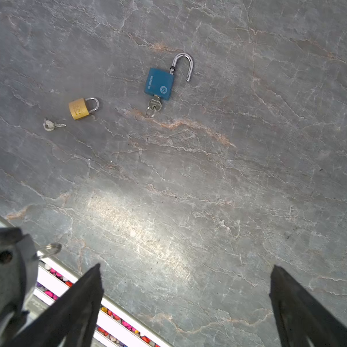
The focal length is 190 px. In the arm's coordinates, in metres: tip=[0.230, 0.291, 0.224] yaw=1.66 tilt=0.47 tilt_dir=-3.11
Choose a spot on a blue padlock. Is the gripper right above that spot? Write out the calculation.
Blue padlock: pixel (159, 83)
Spot straight below the gripper: (180, 201)
Error right in the picture ≈ -0.030 m
Error up in the picture ≈ 0.165 m
Picture right, in the arm's axes = (cos(yaw), sin(yaw)) = (cos(1.66), sin(1.66)) = (-0.089, 0.996)
Picture up, in the arm's axes = (-sin(yaw), cos(yaw)) = (-0.996, -0.089)
Move = error right · picture right + error up · picture up = -0.030 · (-0.089, 0.996) + 0.165 · (-0.996, -0.089) = (-0.162, -0.045) m
New position = tip + move = (0.230, 0.291) + (-0.162, -0.045) = (0.068, 0.246) m
Distance to move = √((-0.162)² + (-0.045)²) = 0.168 m
Lined up (within 0.02 m)? 0.168 ≥ 0.02, so no
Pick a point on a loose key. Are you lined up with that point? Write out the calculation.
Loose key: pixel (52, 124)
Spot straight below the gripper: (180, 201)
Error right in the picture ≈ -0.195 m
Error up in the picture ≈ 0.112 m
Picture right, in the arm's axes = (cos(yaw), sin(yaw)) = (cos(1.66), sin(1.66)) = (-0.089, 0.996)
Picture up, in the arm's axes = (-sin(yaw), cos(yaw)) = (-0.996, -0.089)
Move = error right · picture right + error up · picture up = -0.195 · (-0.089, 0.996) + 0.112 · (-0.996, -0.089) = (-0.094, -0.204) m
New position = tip + move = (0.230, 0.291) + (-0.094, -0.204) = (0.136, 0.087) m
Distance to move = √((-0.094)² + (-0.204)²) = 0.225 m
Lined up (within 0.02 m)? 0.225 ≥ 0.02, so no
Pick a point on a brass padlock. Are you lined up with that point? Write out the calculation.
Brass padlock: pixel (79, 109)
Spot straight below the gripper: (180, 201)
Error right in the picture ≈ -0.150 m
Error up in the picture ≈ 0.131 m
Picture right, in the arm's axes = (cos(yaw), sin(yaw)) = (cos(1.66), sin(1.66)) = (-0.089, 0.996)
Picture up, in the arm's axes = (-sin(yaw), cos(yaw)) = (-0.996, -0.089)
Move = error right · picture right + error up · picture up = -0.150 · (-0.089, 0.996) + 0.131 · (-0.996, -0.089) = (-0.117, -0.161) m
New position = tip + move = (0.230, 0.291) + (-0.117, -0.161) = (0.113, 0.130) m
Distance to move = √((-0.117)² + (-0.161)²) = 0.199 m
Lined up (within 0.02 m)? 0.199 ≥ 0.02, so no
